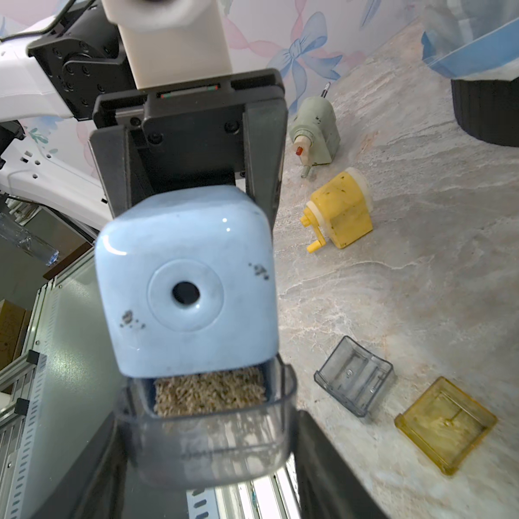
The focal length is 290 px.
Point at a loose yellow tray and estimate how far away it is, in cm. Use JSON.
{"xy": [445, 425], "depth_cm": 26.1}
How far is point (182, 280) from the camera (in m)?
0.081
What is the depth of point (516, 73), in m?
0.246
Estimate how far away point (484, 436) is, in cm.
24.4
